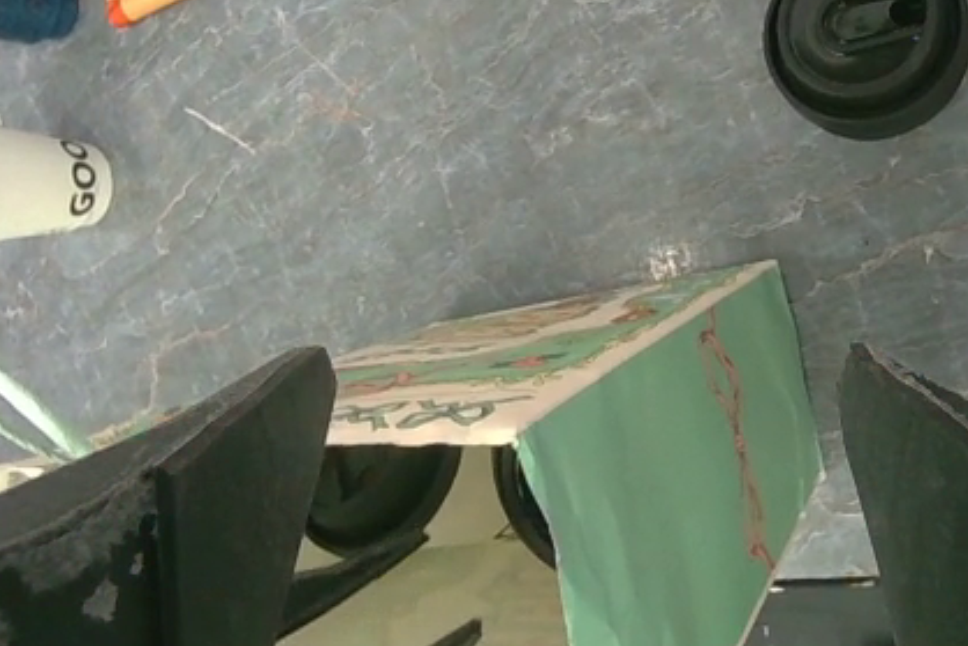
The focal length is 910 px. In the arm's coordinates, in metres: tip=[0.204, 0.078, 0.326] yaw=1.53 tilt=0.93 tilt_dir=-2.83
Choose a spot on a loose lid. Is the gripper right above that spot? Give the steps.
Loose lid: at (867, 33)
Going straight down, the gripper lands at: (870, 271)
Offset right in the image: about 0.006 m
Offset up in the image: about 0.105 m
Image right, in the arm's axes = (cos(yaw), sin(yaw)) = (cos(1.53), sin(1.53)) = (0.041, 0.999)
Image up, in the arm's axes = (-sin(yaw), cos(yaw)) = (-0.999, 0.041)
Move = offset right * image right + offset up * image up = 0.006 * (0.041, 0.999) + 0.105 * (-0.999, 0.041) = (-0.105, 0.010) m
Goal = tip + move = (0.204, 0.078) + (-0.105, 0.010) = (0.099, 0.088) m
Distance to move = sqrt((-0.105)^2 + 0.010^2) = 0.105 m
Lined up (within 0.02 m)? 0.105 >= 0.02, so no
